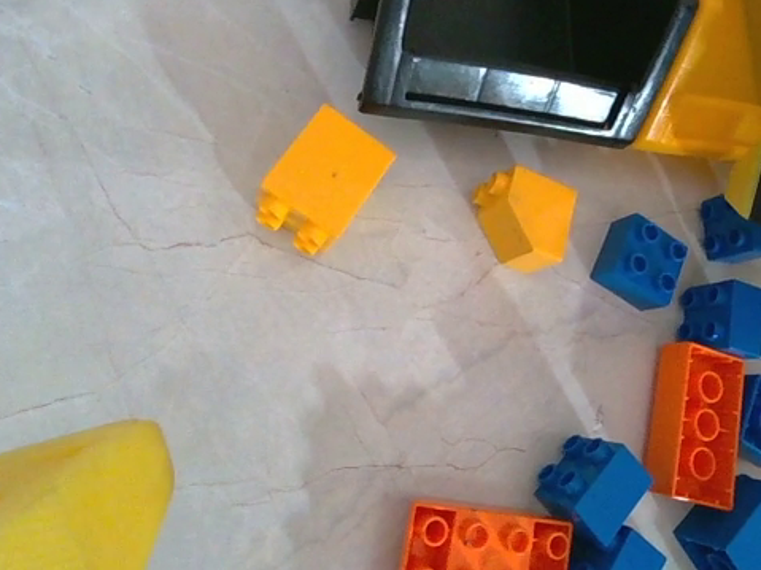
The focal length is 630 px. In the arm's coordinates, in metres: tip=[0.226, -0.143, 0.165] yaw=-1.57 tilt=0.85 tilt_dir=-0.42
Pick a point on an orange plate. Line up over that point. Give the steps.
Orange plate: at (482, 553)
Where the gripper would land: (306, 428)
Error right in the picture ≈ 0.059 m
Error up in the picture ≈ -0.042 m
Picture right, in the arm's axes = (cos(yaw), sin(yaw)) = (cos(-1.57), sin(-1.57)) = (0.001, -1.000)
Picture up, in the arm's axes = (-sin(yaw), cos(yaw)) = (1.000, 0.001)
Move = error right × picture right + error up × picture up = 0.059 × (0.001, -1.000) + (-0.042) × (1.000, 0.001) = (-0.042, -0.059) m
Goal = tip + move = (0.226, -0.143) + (-0.042, -0.059) = (0.184, -0.202) m
Distance to move = √((-0.042)² + (-0.059)²) = 0.072 m
Lined up before the move (within 0.02 m)? 0.072 ≥ 0.02, so no
